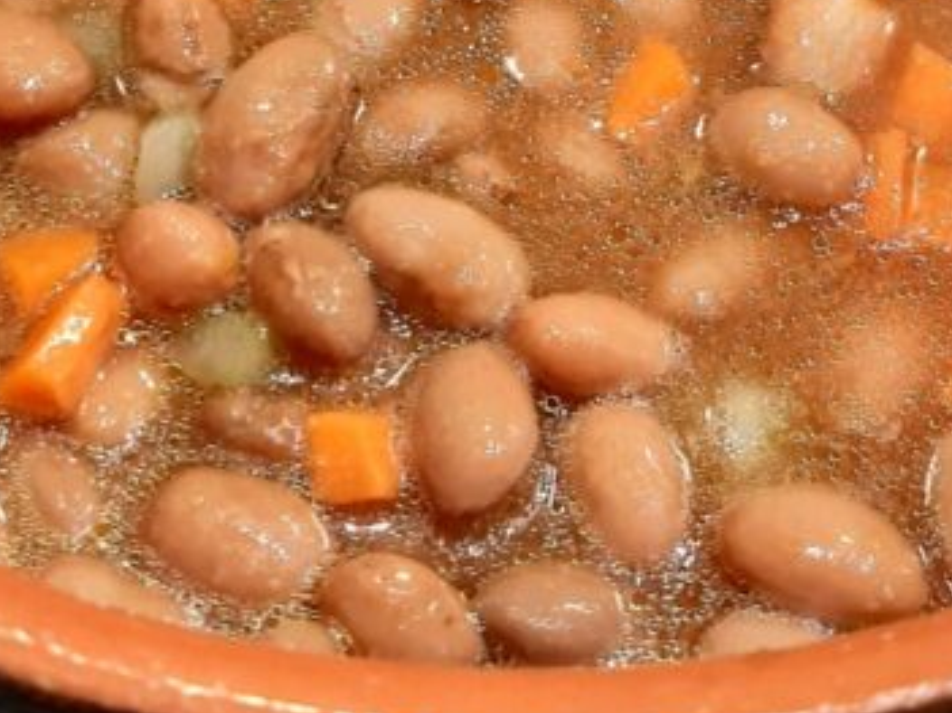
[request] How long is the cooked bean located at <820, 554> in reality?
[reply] 0.02 m end to end.
